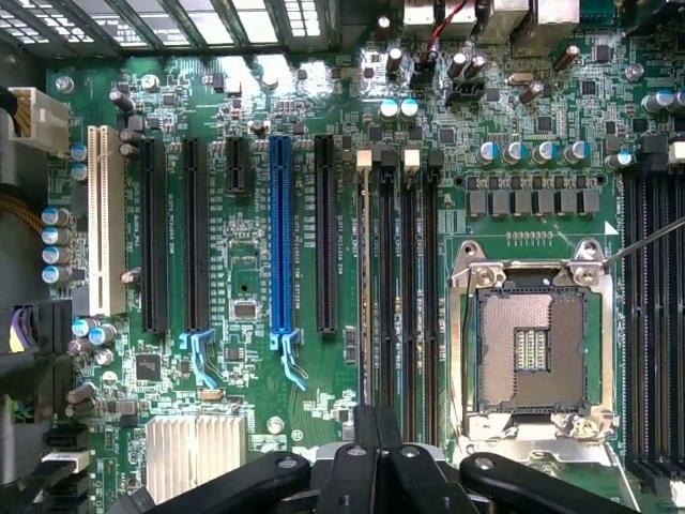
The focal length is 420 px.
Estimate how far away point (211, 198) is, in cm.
20.3
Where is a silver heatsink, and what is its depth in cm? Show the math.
Pixel: (191, 449)
Edge pixels: (147, 460), (245, 456)
Span in pixels = √((245 − 147)² + (460 − 456)²) = 98 px
Actual span ≈ 4.5 cm
Distance = focal length × actual span / span in pixels = 420 × 4.5 / 98 = 19.3 cm
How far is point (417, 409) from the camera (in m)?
0.198
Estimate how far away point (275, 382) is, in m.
0.202
